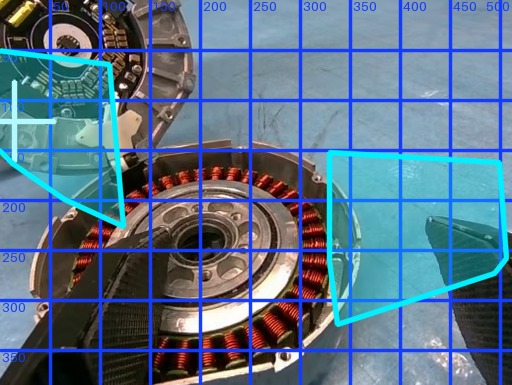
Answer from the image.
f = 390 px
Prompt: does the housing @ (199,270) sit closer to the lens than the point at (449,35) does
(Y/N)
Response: Y

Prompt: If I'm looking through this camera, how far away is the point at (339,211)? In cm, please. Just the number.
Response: 12.7

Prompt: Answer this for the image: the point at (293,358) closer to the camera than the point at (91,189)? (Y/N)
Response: Y

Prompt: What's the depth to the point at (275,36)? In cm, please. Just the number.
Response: 33.1

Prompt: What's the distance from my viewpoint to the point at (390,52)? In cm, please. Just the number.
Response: 30.0

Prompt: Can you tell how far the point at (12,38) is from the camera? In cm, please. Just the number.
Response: 13.0

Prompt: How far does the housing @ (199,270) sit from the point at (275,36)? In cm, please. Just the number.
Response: 27.1

